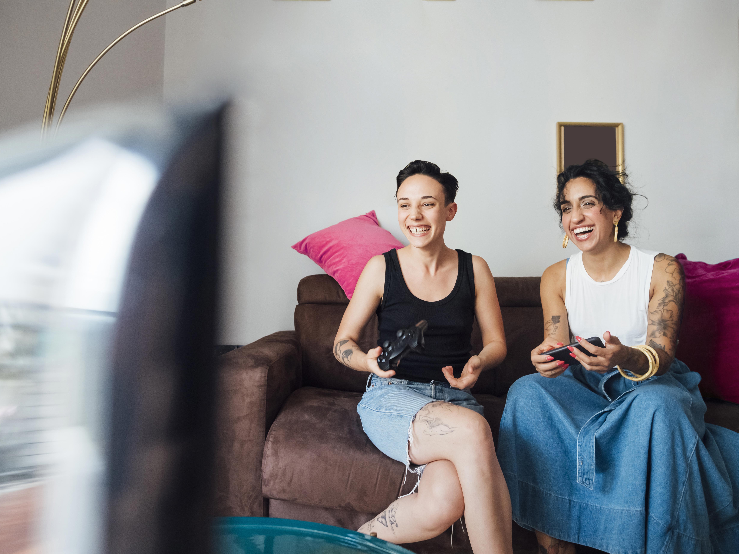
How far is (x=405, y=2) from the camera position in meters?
2.22

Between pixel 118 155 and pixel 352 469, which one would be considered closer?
pixel 118 155

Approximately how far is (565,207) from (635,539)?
0.93 metres

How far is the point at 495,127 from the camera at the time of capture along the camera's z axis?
2208 mm

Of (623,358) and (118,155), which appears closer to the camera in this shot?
(118,155)

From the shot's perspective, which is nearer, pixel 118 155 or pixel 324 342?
pixel 118 155

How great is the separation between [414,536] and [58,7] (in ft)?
6.87

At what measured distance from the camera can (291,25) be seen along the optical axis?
2.28m

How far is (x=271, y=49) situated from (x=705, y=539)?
249cm

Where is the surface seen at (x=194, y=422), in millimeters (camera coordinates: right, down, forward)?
(-78, 65, 205)

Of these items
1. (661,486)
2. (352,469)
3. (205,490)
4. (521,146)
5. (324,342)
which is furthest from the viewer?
(521,146)

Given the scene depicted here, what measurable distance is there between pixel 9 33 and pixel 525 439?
2003 mm

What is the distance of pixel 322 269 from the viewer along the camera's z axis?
2224mm

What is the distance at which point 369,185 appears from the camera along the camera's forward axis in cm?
226

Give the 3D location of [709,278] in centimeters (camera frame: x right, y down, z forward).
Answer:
(122, 0, 159)

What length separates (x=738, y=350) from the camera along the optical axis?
1.47 m

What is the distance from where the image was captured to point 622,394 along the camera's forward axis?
1207 mm

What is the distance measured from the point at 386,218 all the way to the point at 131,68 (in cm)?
136

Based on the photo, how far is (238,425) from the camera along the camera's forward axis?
1328 mm

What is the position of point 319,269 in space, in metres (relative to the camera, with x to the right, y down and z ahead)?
(-0.25, -0.04, 2.30)

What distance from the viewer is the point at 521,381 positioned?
4.14 ft

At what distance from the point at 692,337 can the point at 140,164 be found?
1.87 m

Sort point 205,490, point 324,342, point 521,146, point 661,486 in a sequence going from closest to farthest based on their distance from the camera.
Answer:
point 205,490, point 661,486, point 324,342, point 521,146
